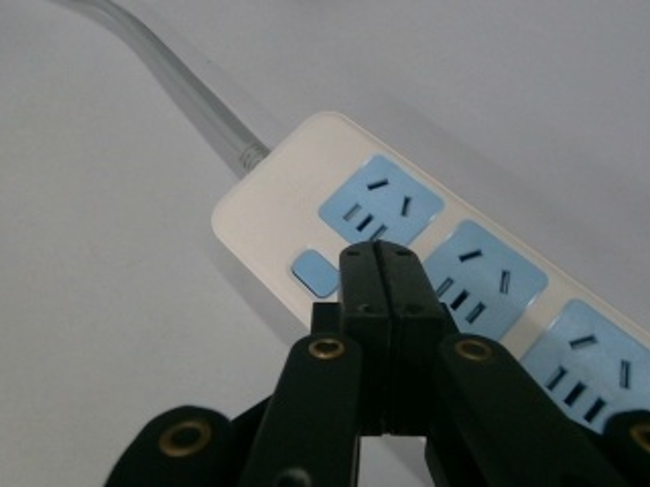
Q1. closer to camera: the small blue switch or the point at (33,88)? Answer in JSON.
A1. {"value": "small blue switch"}

